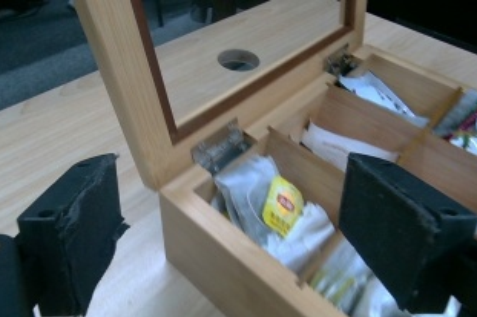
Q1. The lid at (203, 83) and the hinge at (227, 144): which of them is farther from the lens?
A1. the lid

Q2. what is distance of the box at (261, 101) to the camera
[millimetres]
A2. 209 millimetres

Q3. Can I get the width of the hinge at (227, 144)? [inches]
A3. 0.7 inches

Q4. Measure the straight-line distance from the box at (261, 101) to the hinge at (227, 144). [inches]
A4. 1.5 inches

